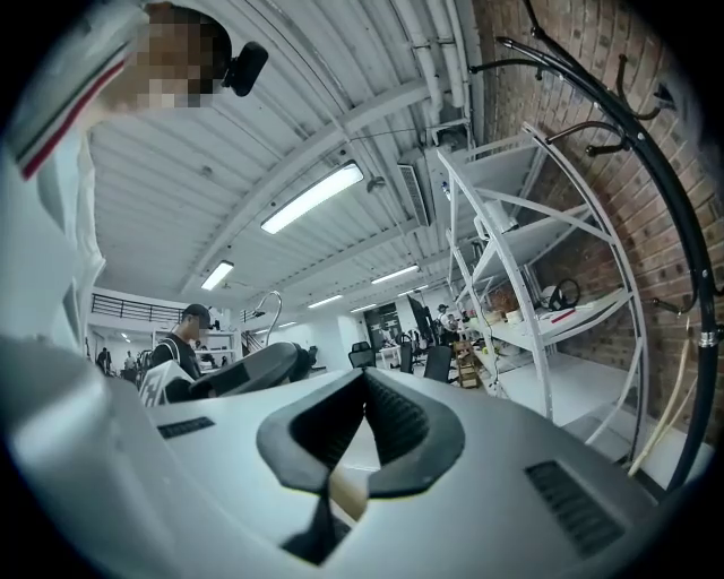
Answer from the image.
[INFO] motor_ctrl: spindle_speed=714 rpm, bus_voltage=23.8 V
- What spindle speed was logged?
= 714 rpm
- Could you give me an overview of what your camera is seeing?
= This is a wide fisheye view of a busy indoor workspace, with a pale gripper with dark padded jaws in the foreground. A metal shelving unit and a black coat stand are on the right in front of a brick wall, and a person in a cap stands further back on the left. Another person leans in at the upper left, and office chairs and more people are visible in the background.
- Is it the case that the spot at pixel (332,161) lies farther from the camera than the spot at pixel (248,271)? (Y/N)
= N
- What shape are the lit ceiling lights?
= Long, narrow rectangles
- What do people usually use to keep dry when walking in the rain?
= An umbrella or raincoat
